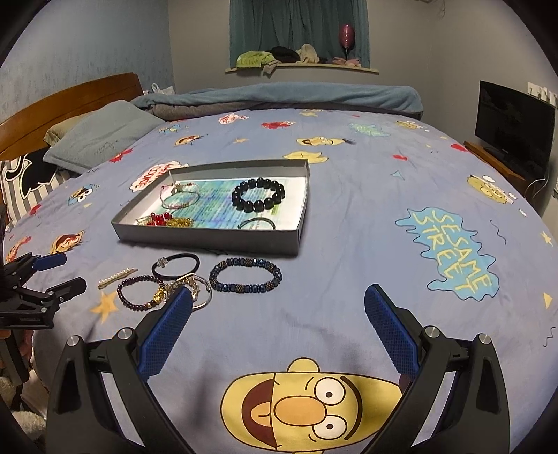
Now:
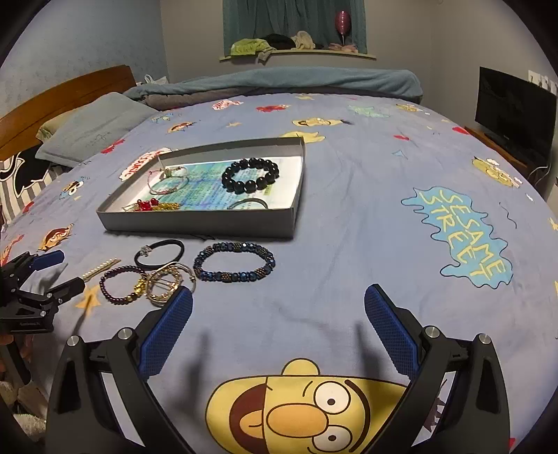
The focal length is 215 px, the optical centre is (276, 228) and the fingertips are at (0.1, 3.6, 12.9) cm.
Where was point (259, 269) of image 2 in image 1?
[268, 282]
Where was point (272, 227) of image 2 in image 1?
[279, 245]
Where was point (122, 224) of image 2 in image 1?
[137, 235]
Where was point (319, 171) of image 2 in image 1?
[322, 193]
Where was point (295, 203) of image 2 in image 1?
[300, 224]
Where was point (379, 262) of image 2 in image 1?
[374, 277]
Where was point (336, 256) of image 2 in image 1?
[335, 272]
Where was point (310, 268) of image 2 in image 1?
[313, 282]
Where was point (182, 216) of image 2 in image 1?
[196, 232]
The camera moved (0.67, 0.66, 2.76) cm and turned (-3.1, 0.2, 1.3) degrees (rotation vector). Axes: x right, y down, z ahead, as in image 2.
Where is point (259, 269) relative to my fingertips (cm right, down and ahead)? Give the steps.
Match in image 1: (268, 282)
Lens distortion: small
Corrected for the turn = (268, 282) rotated by (3.1, -0.2, -1.3) degrees = (268, 270)
Disparity in x = 268 - 259 = 9 px, too small to triangulate
Depth ~ 17.4 cm
Right of the camera = (x - centre x) * depth / focal length = (259 - 276) * 17.4 / 215 = -1.4 cm
Down from the camera = (y - centre y) * depth / focal length = (269 - 228) * 17.4 / 215 = 3.3 cm
Offset = (right, down, depth) - fingertips = (-1.4, 3.3, 17.4) - (0.1, 3.6, 12.9) = (-1.5, -0.3, 4.5) cm
Is that point where the fingertips would close? no
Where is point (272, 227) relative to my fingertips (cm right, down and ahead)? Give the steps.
Match in image 1: (279, 245)
Lens distortion: small
Corrected for the turn = (279, 245) rotated by (3.1, -0.2, -1.3) degrees = (278, 233)
Disparity in x = 278 - 272 = 6 px, too small to triangulate
Depth ~ 19.7 cm
Right of the camera = (x - centre x) * depth / focal length = (272 - 276) * 19.7 / 215 = -0.4 cm
Down from the camera = (y - centre y) * depth / focal length = (227 - 228) * 19.7 / 215 = -0.1 cm
Offset = (right, down, depth) - fingertips = (-0.4, -0.1, 19.7) - (0.1, 3.6, 12.9) = (-0.5, -3.7, 6.8) cm
Is that point where the fingertips would close? no
